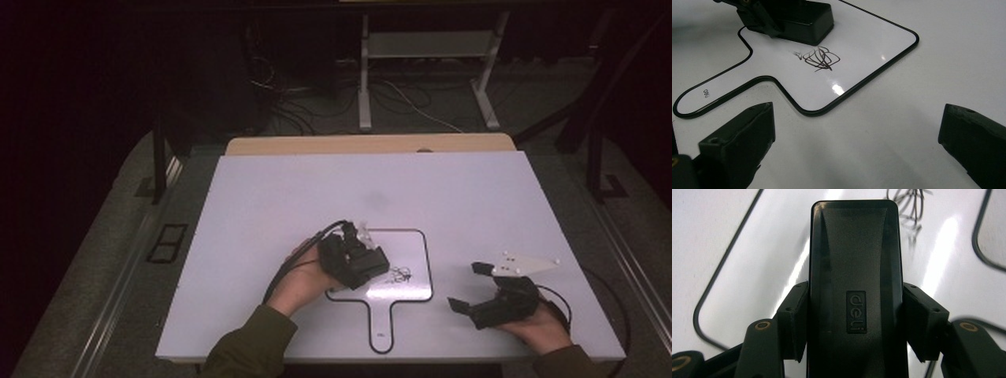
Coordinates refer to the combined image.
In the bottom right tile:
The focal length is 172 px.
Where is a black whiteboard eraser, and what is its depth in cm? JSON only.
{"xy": [855, 291], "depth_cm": 8.0}
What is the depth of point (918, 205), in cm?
12.5
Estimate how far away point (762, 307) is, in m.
0.121
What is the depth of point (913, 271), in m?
0.117
